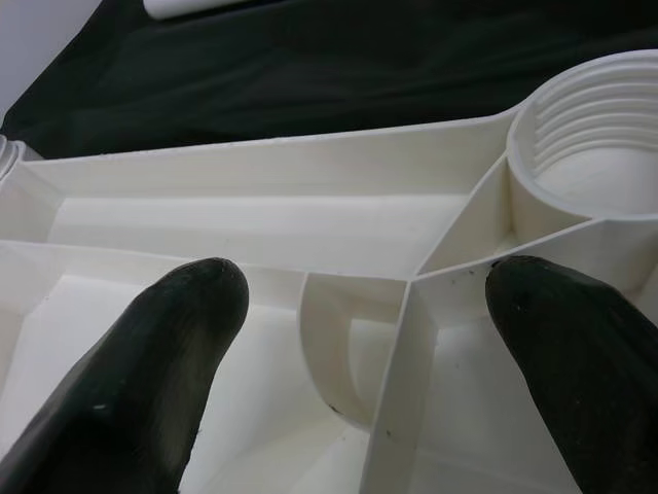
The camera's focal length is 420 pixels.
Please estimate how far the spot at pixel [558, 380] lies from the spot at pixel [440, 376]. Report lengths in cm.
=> 4
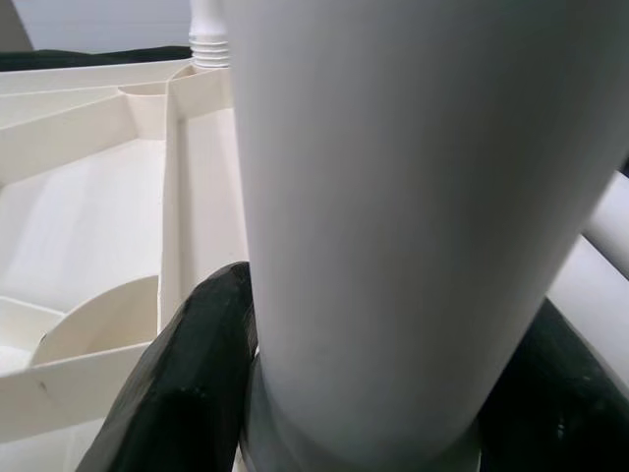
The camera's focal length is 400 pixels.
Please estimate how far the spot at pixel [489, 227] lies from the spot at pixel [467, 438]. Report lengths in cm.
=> 4
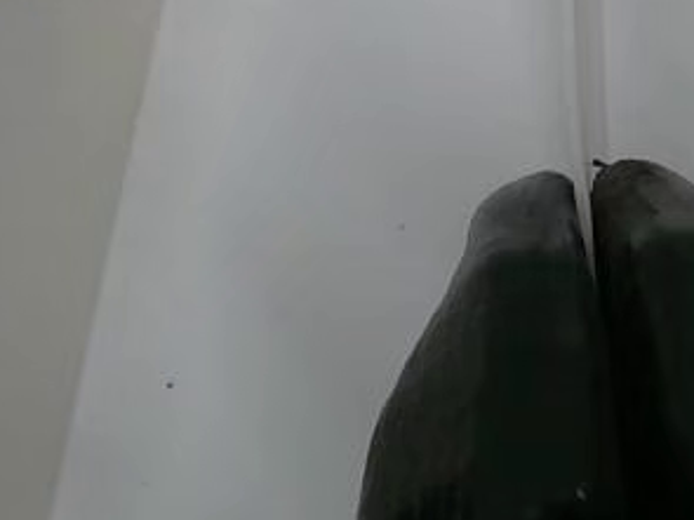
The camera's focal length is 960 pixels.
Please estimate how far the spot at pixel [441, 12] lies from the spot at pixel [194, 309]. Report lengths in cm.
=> 6
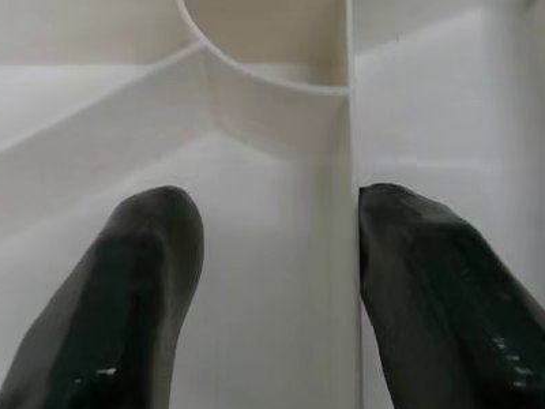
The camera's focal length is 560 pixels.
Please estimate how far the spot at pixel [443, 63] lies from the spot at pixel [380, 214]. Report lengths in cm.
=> 6
